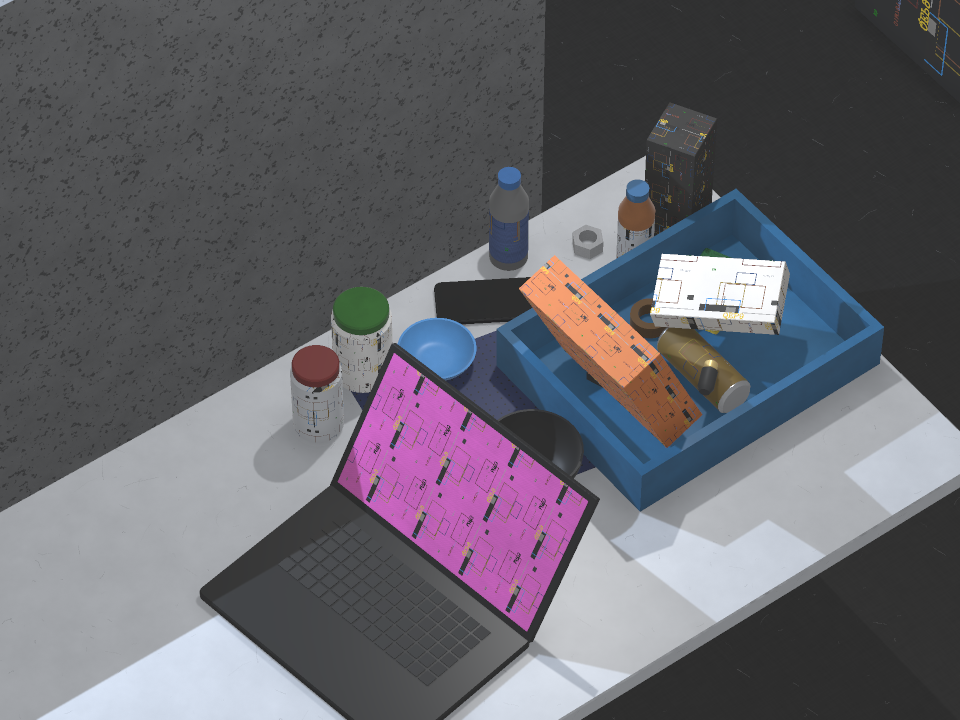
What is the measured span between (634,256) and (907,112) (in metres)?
1.369

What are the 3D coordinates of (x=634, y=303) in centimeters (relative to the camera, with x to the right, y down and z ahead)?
(20.4, -7.5, 534.2)

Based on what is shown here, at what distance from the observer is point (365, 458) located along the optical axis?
5102 millimetres

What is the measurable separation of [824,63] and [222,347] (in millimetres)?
1370

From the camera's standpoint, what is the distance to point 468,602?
197.84 inches

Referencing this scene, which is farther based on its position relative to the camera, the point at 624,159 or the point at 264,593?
the point at 624,159

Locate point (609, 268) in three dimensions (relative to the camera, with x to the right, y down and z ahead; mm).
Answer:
(169, -119, 5285)

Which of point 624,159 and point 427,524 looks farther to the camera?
point 624,159

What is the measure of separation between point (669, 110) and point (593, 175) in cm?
115.9

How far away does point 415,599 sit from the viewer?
197.91 inches

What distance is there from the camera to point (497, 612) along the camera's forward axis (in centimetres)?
501.0

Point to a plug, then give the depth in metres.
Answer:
(708, 377), 5.174 metres

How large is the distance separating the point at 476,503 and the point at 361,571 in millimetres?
174

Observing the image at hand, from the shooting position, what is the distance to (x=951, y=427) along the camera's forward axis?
17.110ft

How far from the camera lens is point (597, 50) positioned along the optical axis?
21.774 ft

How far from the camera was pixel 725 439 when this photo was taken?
5147 millimetres

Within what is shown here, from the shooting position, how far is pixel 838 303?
5.265 m

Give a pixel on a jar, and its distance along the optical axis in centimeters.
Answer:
(317, 393), 511.4 centimeters

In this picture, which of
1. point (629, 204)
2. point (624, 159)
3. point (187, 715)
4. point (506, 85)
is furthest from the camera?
point (624, 159)
